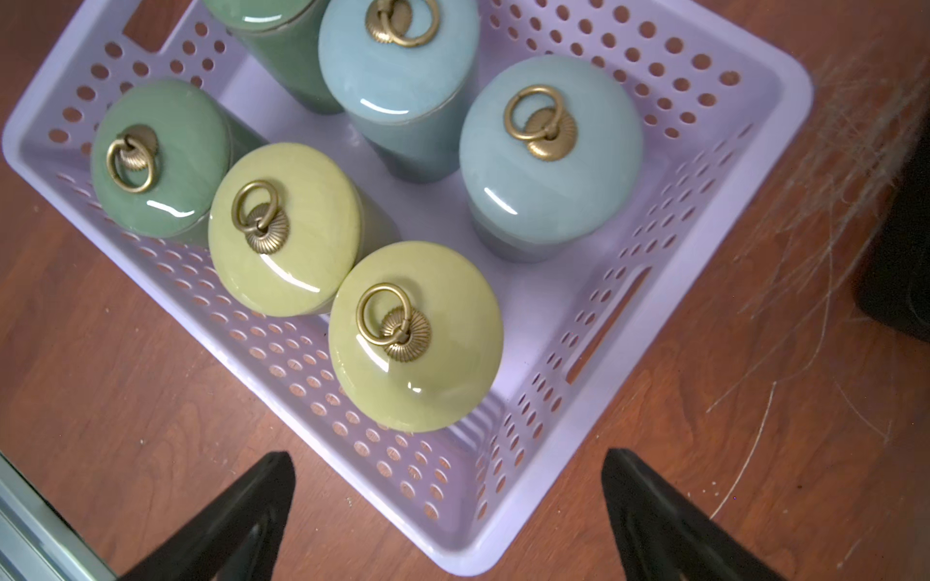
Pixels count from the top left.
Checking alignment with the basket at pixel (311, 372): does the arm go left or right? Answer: Left.
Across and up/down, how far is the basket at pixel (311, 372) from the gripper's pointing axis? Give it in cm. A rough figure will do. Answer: 8 cm to the left, 4 cm down.
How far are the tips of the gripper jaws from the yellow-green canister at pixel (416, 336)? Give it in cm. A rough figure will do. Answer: 5 cm.
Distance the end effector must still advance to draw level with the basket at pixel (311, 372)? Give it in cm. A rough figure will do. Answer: 8 cm.
